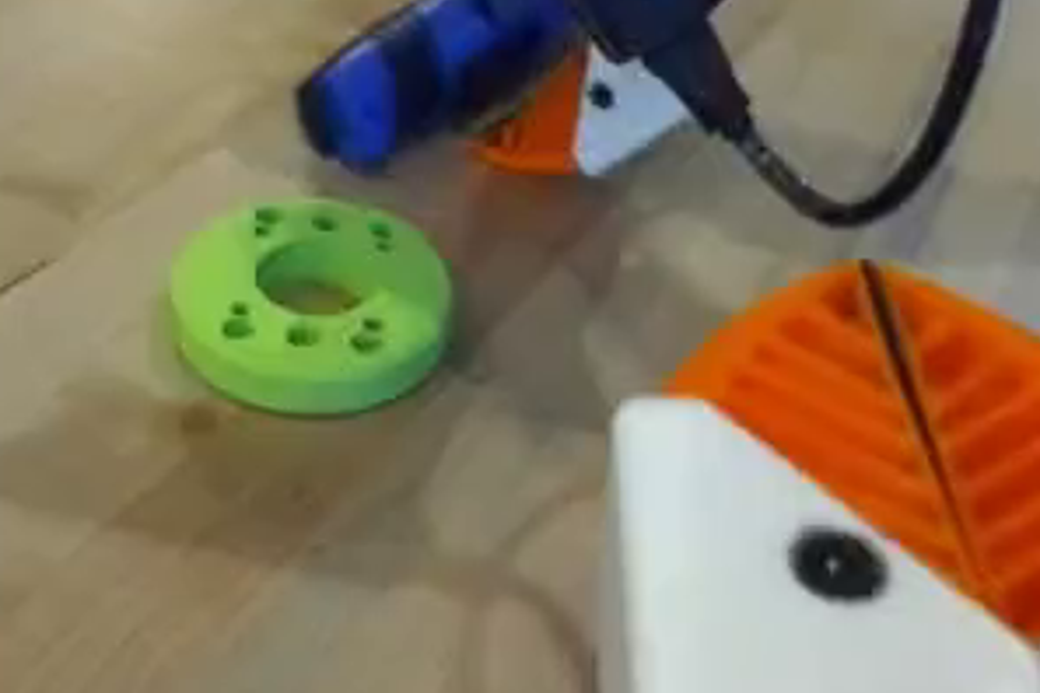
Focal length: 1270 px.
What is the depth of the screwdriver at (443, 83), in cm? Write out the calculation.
Real span ≈ 5.1 cm
Opposite edges: (400, 12), (469, 126)
Span in the image = √((469 − 400)² + (126 − 12)²) = 133 px
Distance = focal length × real span ÷ span in the image = 1270 × 5.1 ÷ 133 = 48.7 cm
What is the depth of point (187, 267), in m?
0.398
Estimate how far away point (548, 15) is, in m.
0.519
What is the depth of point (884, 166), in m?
0.549
